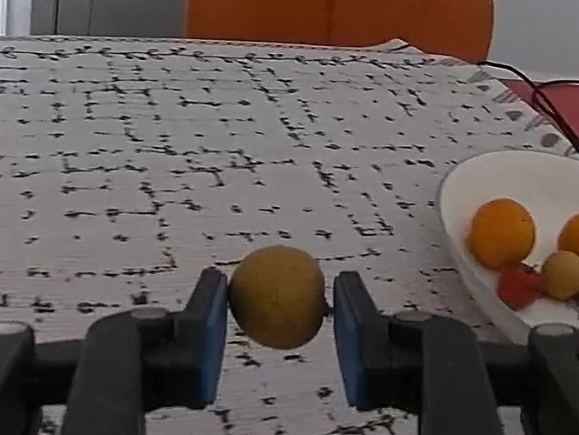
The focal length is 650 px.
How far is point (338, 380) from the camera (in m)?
0.264
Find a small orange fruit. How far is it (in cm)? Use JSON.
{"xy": [500, 233], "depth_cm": 33.4}
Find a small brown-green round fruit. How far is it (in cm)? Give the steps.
Pixel: (278, 284)
Edge pixels: (278, 245), (278, 349)
Span in the image = 349 - 245 = 104 px
Physical span ~ 2.5 cm
Distance from the camera = focal length * physical span / span in the image = 650 * 2.5 / 104 = 15.6 cm
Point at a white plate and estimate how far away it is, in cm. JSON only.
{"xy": [553, 185], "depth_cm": 40.3}
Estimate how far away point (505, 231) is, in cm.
33.4
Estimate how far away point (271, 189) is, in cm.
38.0
